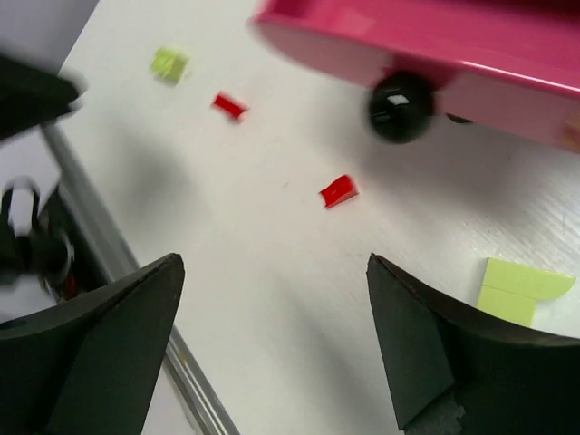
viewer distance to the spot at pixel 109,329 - 0.09 m
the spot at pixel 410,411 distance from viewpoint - 0.10 m
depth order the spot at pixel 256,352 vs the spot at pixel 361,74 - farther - the spot at pixel 256,352
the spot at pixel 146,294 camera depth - 0.11 m
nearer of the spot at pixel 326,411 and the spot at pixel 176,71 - the spot at pixel 326,411
